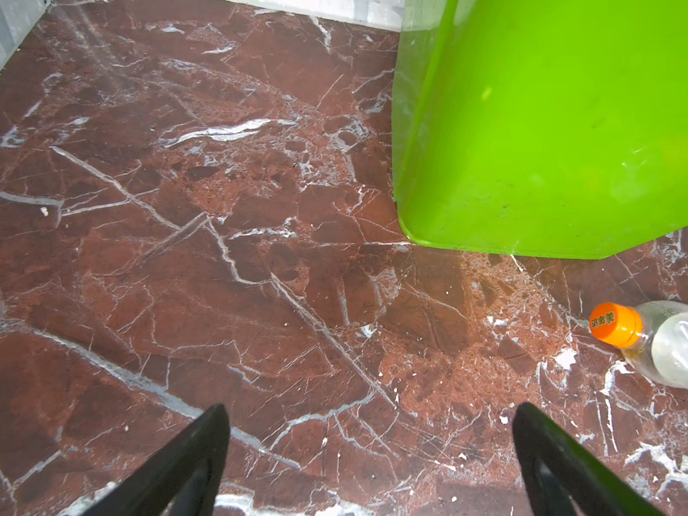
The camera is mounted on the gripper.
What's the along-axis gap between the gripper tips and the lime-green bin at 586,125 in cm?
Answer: About 8.5 cm
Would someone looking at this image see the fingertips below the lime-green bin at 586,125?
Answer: Yes
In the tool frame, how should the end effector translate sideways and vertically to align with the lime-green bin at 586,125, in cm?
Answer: Right 10.3 cm / up 7.8 cm
